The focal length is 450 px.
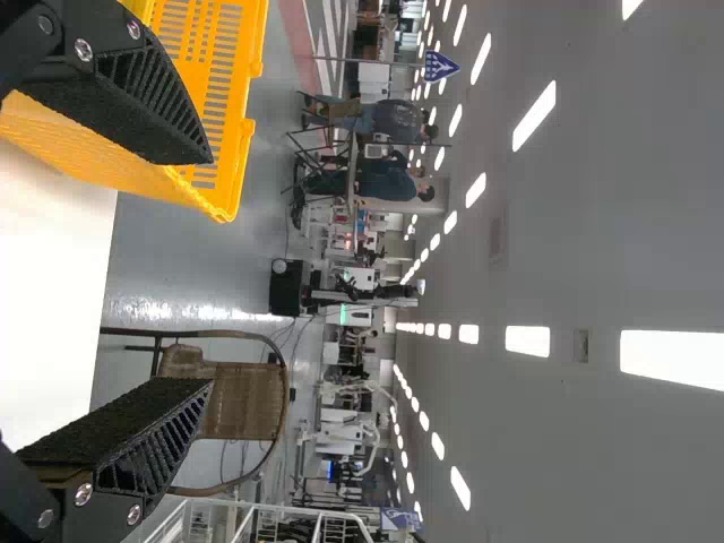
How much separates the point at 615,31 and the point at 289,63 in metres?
3.11

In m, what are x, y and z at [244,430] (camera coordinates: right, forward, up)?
(-0.502, 1.829, -0.667)

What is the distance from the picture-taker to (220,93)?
0.57 m

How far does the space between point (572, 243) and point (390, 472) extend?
22.314ft

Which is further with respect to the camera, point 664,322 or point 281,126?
point 281,126

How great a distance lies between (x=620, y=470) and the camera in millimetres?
2860

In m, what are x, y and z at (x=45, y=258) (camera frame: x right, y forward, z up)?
(-0.365, 0.502, 0.012)

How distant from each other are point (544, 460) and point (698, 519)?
1781 mm

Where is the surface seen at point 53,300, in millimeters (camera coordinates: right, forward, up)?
(-369, 520, -37)

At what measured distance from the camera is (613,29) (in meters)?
3.34

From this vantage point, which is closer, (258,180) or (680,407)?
(680,407)

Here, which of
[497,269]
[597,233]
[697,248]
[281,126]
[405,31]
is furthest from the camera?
[405,31]

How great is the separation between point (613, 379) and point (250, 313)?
288.1 centimetres

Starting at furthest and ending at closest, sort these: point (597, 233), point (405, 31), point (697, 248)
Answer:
point (405, 31) → point (597, 233) → point (697, 248)

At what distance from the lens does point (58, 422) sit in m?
0.54

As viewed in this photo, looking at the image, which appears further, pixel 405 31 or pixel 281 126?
pixel 405 31

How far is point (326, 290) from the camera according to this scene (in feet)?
15.65

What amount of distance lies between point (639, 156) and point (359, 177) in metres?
3.38

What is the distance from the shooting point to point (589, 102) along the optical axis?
11.898 ft

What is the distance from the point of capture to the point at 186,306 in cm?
256.1

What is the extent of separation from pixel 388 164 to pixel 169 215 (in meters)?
3.77

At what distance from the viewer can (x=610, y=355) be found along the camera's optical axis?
3071 millimetres

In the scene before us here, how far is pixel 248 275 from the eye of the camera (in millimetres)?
3787
